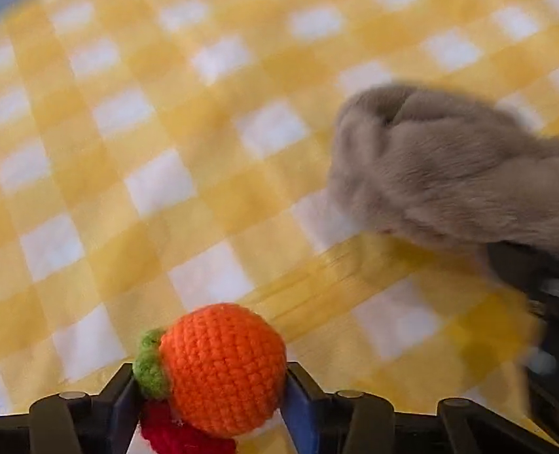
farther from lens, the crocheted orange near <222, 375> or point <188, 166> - Point <188, 166>
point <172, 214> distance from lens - 8 inches
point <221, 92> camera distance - 9 inches
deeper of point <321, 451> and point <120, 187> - Point <120, 187>
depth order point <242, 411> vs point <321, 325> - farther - Point <321, 325>
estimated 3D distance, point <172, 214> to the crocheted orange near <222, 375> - 4 inches
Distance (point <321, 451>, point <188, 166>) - 6 inches
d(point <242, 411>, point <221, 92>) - 6 inches
